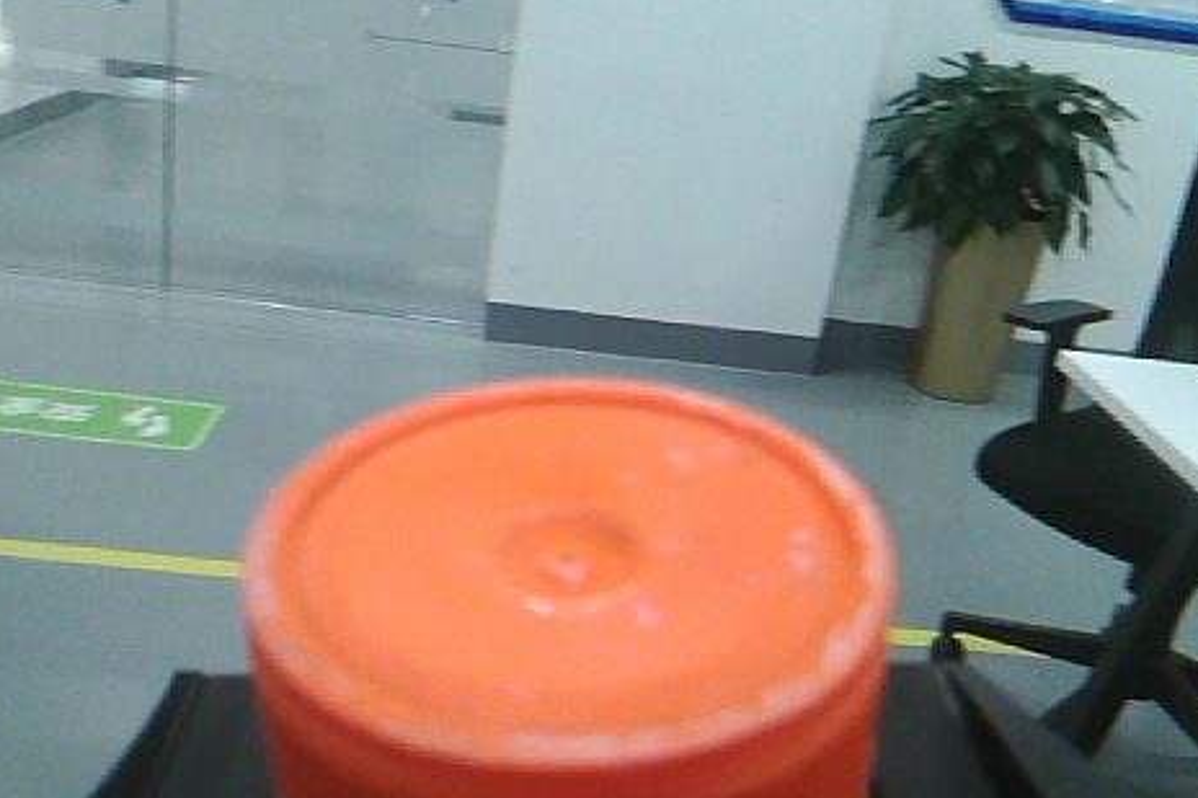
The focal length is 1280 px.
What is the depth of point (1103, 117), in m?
3.367
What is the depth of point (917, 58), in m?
3.510
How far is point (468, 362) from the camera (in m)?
3.346
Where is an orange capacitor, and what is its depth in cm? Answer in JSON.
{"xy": [569, 577], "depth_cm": 8.7}
